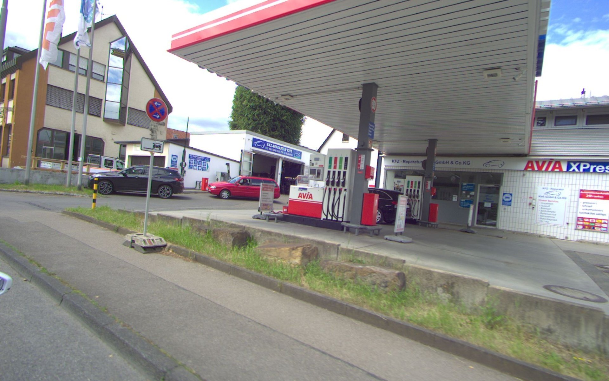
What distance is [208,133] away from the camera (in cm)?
2707

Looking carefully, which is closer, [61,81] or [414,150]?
[414,150]

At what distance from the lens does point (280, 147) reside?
27.7 m

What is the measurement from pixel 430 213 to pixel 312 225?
767cm

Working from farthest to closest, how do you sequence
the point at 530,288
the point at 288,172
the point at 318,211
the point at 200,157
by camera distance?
the point at 288,172, the point at 200,157, the point at 318,211, the point at 530,288

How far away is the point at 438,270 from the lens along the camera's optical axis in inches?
198

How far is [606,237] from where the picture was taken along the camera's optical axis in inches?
540

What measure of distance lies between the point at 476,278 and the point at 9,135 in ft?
103

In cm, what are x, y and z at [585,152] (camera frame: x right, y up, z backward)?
(1273, 205, -1427)

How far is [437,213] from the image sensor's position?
1420 cm

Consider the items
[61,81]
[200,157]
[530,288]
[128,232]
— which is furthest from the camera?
[61,81]

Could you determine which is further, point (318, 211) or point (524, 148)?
point (524, 148)

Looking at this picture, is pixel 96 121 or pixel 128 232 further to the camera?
pixel 96 121

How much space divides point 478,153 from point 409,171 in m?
4.40

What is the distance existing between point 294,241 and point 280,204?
599 inches

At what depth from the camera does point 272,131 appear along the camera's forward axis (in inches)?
1469

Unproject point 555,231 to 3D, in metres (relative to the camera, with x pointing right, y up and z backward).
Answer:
(11.74, -1.46, -14.72)

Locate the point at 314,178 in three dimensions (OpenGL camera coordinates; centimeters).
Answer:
(25, 58, -913)

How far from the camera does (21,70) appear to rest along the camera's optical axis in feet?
71.0

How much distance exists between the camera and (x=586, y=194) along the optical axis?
14.1 m

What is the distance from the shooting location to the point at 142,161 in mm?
21708

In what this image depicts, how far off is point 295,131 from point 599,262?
111 feet

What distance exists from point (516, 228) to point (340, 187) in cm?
1191
